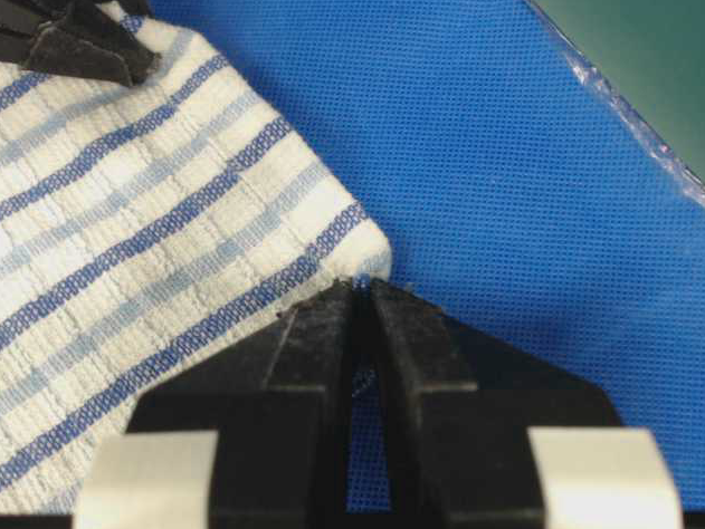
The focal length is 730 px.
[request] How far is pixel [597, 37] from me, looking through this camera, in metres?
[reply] 0.182 metres or so.
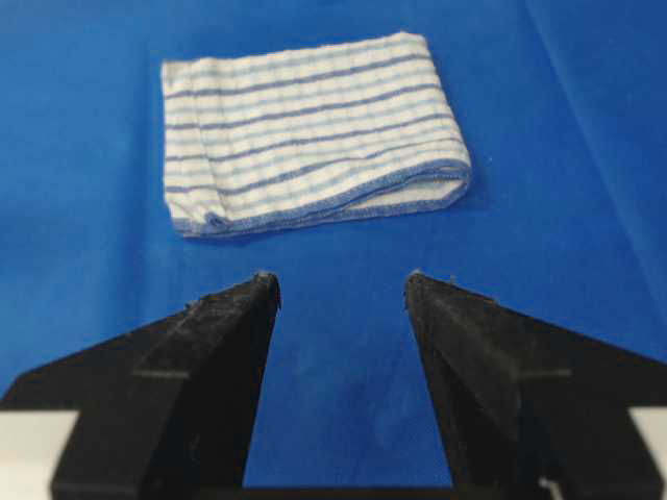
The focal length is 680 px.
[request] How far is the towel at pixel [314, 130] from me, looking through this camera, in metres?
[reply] 0.434 metres or so.
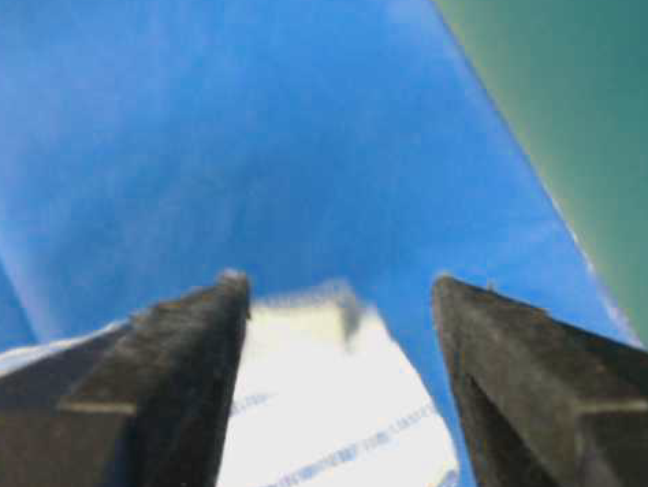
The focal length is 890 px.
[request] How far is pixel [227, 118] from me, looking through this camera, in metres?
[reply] 0.310 metres or so.
